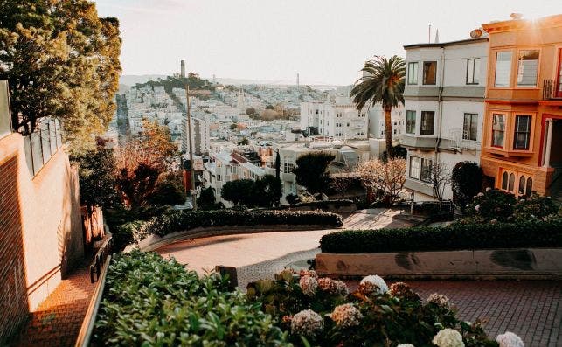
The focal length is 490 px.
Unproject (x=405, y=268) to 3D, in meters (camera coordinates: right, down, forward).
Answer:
(3.20, 2.44, 12.53)

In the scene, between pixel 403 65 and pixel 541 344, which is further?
pixel 403 65

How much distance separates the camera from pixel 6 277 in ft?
28.0

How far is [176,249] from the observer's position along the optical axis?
18.4m

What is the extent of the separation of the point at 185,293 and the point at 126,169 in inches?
845

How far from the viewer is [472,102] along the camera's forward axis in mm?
28562

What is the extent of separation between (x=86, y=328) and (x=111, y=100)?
900 inches

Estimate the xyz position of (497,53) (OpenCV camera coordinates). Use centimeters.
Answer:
(1118, -617, 2523)

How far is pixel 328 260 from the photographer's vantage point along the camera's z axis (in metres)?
13.1

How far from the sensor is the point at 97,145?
2847 centimetres

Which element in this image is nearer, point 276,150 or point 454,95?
point 454,95

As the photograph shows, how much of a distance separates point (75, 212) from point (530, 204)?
16675 mm

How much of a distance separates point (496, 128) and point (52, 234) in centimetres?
2183

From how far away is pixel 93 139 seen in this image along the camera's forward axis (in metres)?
22.3

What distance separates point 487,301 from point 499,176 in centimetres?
1774

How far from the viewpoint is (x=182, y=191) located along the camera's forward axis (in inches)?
1708

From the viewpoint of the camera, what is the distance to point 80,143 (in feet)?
68.4

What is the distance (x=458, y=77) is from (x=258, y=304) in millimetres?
27658

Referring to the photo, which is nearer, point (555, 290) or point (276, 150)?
point (555, 290)

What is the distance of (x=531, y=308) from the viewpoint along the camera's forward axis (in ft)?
32.1

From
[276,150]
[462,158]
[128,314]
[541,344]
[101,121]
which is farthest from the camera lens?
[276,150]

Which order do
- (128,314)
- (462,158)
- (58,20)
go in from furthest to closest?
(462,158)
(58,20)
(128,314)

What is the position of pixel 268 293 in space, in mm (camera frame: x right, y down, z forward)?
(-157, 1539, 6289)
